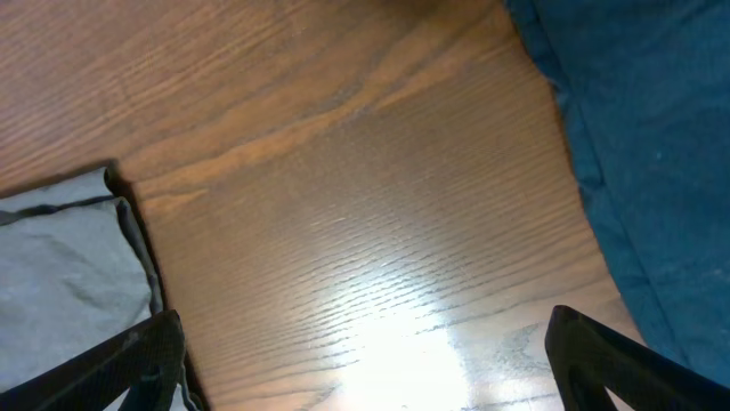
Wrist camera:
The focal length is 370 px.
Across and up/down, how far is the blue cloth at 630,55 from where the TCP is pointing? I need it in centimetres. The offset is 15.3 cm to the right and 6.1 cm up.
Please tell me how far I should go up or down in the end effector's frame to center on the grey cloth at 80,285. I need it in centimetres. For the arm to point straight at the grey cloth at 80,285, its up/down shift in the gripper's own frame is 12.4 cm down.
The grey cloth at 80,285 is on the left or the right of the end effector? Left for the grey cloth at 80,285.
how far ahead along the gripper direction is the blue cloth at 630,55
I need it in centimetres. Something like 15.6 cm.
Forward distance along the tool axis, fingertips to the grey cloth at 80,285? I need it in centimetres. The grey cloth at 80,285 is 18.5 cm ahead.
